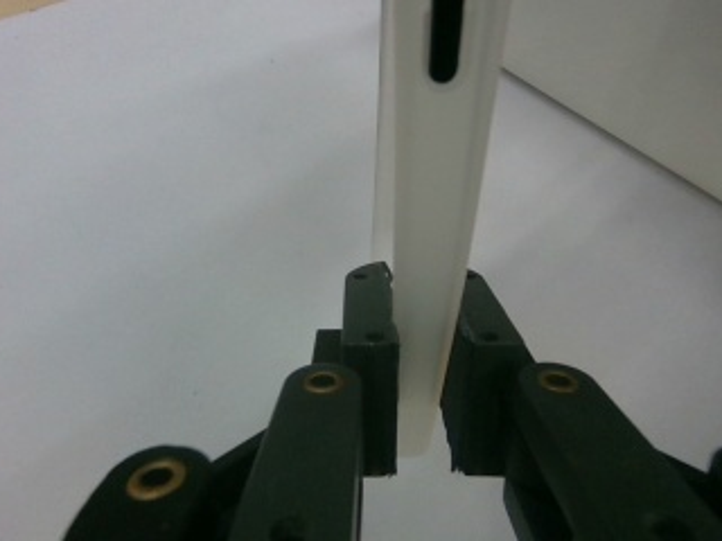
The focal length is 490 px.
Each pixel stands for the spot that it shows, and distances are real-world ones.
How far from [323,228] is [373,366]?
148 mm

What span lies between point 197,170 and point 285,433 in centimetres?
19.9

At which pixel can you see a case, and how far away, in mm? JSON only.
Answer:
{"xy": [432, 226], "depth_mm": 69}

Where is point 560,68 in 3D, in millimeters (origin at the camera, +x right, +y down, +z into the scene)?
(111, -112, 268)

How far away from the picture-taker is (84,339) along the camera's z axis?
0.598 ft

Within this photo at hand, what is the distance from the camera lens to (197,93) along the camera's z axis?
26.9cm

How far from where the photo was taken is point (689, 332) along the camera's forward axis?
8.18 inches

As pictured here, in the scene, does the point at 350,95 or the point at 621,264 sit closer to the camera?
the point at 621,264

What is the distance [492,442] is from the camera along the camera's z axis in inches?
3.27

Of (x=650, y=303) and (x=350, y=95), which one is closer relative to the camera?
(x=650, y=303)

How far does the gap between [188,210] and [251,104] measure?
0.081 meters

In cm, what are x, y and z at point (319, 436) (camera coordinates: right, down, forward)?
(-0.5, 2.1, 6.2)

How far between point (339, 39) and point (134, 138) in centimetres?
14.6

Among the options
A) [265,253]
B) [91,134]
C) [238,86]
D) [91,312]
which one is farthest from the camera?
[238,86]

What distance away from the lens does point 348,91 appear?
28.3 centimetres

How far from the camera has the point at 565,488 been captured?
0.056 meters

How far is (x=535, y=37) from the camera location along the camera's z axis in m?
0.268

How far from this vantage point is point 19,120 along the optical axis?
244 mm
